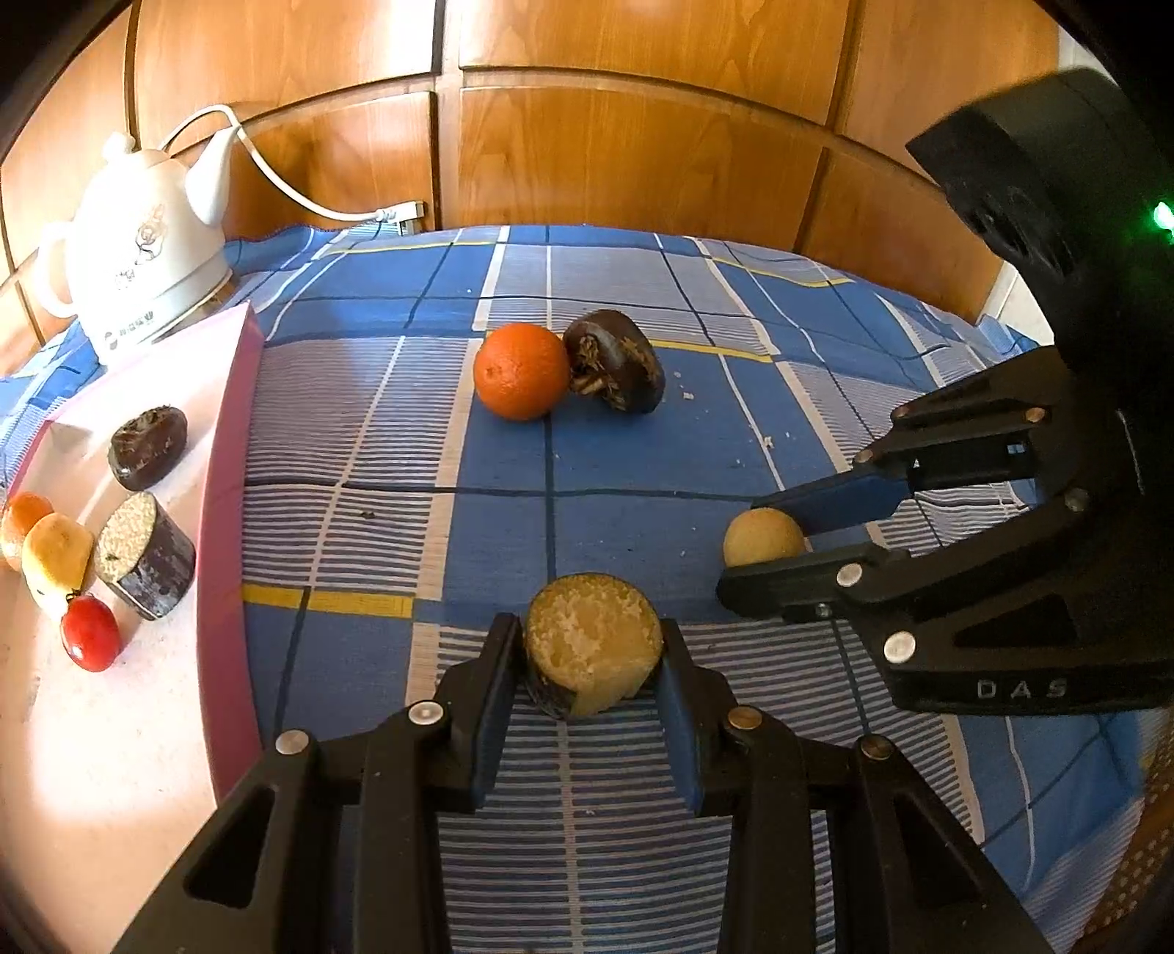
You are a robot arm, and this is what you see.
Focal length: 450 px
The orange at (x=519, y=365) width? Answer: About 38 millimetres.
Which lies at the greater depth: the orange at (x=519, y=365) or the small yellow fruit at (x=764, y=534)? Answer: The orange.
